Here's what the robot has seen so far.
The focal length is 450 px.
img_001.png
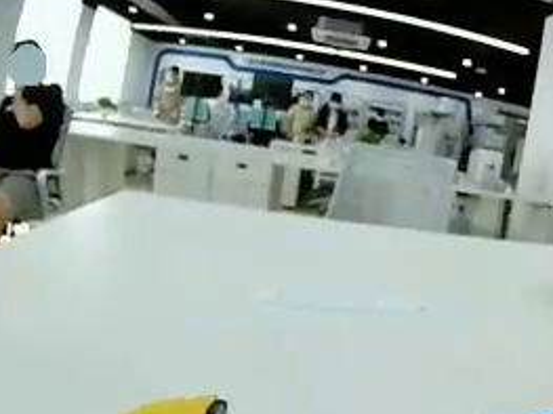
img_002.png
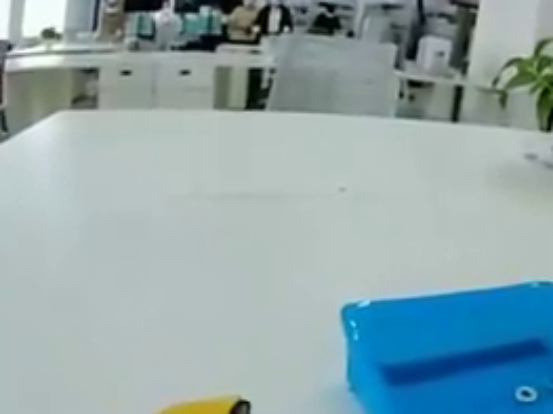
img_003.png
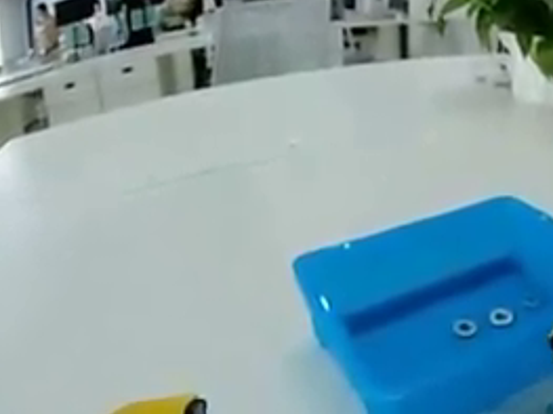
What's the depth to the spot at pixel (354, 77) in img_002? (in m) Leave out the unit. 1.74
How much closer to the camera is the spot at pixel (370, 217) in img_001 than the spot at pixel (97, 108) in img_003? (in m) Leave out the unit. 0.69
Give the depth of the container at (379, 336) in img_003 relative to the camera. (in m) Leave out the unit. 0.26
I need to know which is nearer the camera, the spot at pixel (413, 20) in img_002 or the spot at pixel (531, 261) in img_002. spot at pixel (531, 261) in img_002
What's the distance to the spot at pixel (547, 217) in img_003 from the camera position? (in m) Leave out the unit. 0.25
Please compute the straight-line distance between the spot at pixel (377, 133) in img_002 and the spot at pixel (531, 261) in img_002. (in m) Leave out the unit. 0.59
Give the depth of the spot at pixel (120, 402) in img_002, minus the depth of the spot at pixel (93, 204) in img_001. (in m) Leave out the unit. -0.71
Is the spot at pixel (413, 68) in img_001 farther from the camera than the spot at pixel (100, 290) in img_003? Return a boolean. True
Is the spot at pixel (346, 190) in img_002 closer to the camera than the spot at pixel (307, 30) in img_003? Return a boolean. True
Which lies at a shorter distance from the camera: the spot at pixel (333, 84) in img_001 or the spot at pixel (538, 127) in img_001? spot at pixel (538, 127) in img_001
